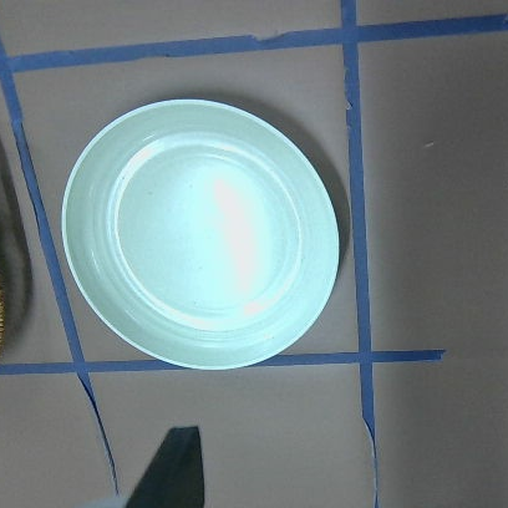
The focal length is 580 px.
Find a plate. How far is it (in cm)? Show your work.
Location: (201, 229)
Opposite edges: (62, 234), (336, 234)
Apparent size = 336 - 62 = 274 px
True size ≈ 19.4 cm
Depth = focal length * true size / apparent size = 580 * 19.4 / 274 = 41.1 cm
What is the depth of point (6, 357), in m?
0.485
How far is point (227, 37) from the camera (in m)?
0.380
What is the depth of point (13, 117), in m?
0.408
